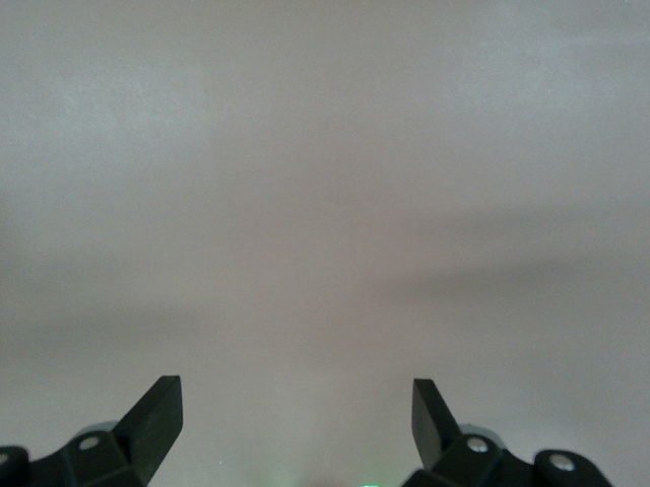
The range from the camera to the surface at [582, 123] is 49.2 centimeters.
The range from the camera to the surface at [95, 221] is 50.8 centimeters.
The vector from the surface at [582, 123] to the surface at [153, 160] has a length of 54.3 centimeters.
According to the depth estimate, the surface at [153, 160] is 49.3 centimeters from the camera.
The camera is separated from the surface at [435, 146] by 49.5 centimeters.
